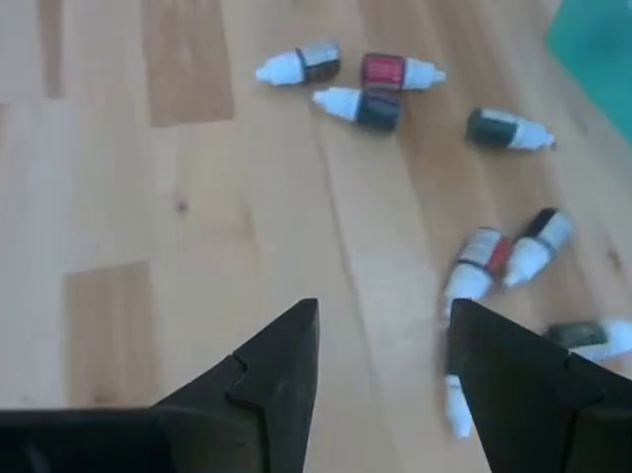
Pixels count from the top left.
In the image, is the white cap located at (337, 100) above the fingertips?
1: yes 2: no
1
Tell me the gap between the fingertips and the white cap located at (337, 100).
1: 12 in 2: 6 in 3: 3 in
2
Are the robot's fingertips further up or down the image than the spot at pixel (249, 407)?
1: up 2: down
1
